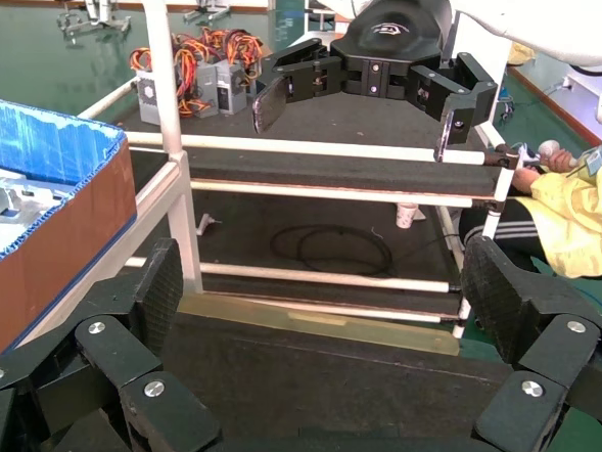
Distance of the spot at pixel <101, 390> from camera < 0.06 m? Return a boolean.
False

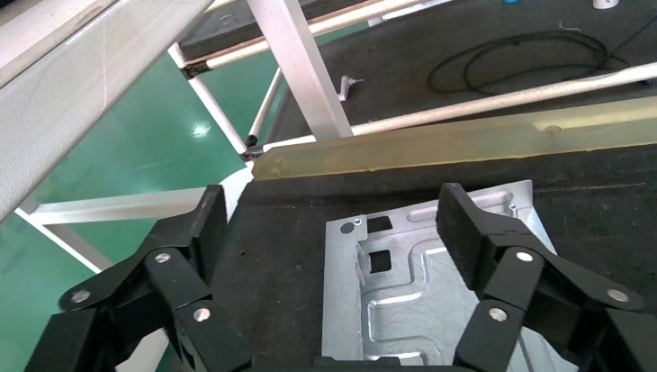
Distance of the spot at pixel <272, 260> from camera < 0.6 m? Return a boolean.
True

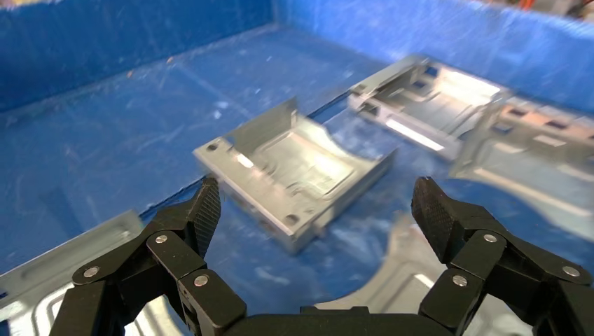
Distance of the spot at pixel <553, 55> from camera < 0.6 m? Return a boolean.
True

